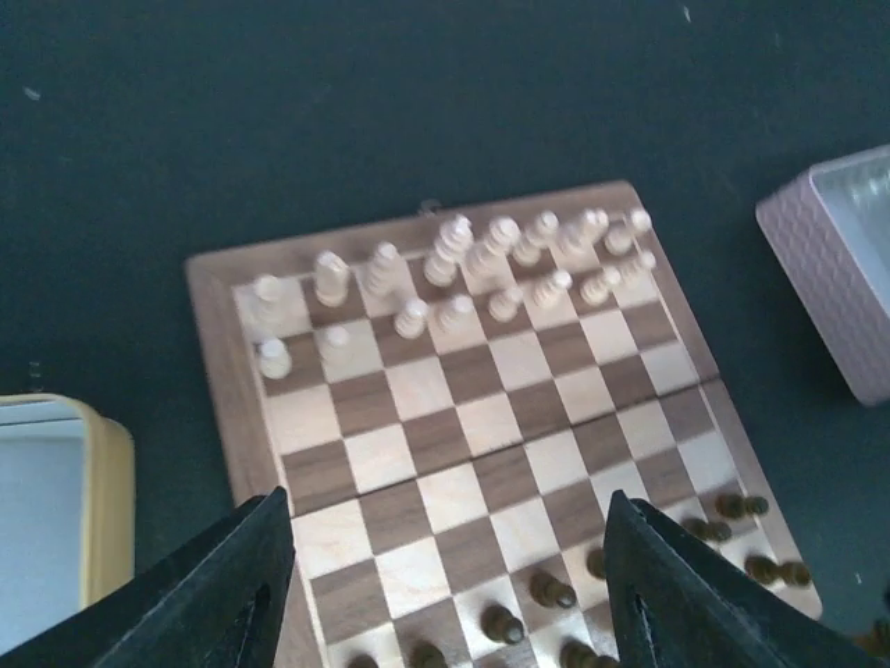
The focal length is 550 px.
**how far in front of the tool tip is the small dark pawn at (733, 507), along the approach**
16.2 cm

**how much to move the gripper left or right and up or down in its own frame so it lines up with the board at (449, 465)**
Left: 0.1 cm, then down: 11.0 cm

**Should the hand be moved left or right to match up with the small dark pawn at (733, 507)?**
Right

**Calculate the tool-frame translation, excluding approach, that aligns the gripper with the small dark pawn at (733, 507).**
Right: 15.7 cm, then down: 14.5 cm

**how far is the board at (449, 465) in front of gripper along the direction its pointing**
15.4 cm

